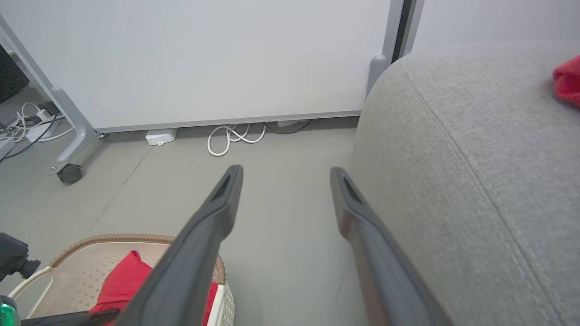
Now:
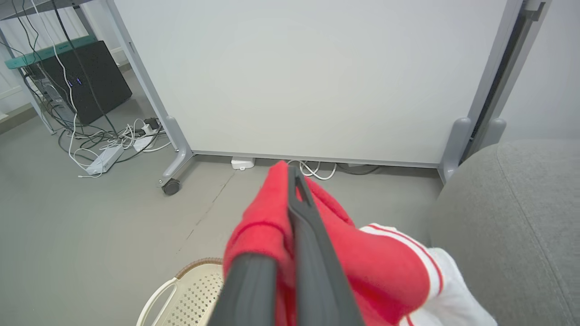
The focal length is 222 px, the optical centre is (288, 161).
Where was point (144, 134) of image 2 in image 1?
[39, 121]
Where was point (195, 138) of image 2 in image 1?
[95, 112]
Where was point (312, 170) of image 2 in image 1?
[241, 135]
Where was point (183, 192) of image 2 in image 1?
[87, 179]
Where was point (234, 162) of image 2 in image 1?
[149, 137]
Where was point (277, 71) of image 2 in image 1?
[172, 12]
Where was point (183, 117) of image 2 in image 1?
[72, 85]
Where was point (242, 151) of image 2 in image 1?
[154, 122]
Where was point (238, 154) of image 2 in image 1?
[152, 126]
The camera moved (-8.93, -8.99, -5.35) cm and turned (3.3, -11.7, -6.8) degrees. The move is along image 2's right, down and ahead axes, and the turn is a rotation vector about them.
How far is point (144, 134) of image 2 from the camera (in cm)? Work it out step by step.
Match in image 1: (39, 121)
Lens distortion: too large to triangulate
Depth by eye ≈ 124.3 cm
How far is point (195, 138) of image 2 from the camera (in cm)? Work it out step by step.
Match in image 1: (95, 112)
Lens distortion: too large to triangulate
Depth by eye ≈ 87.9 cm
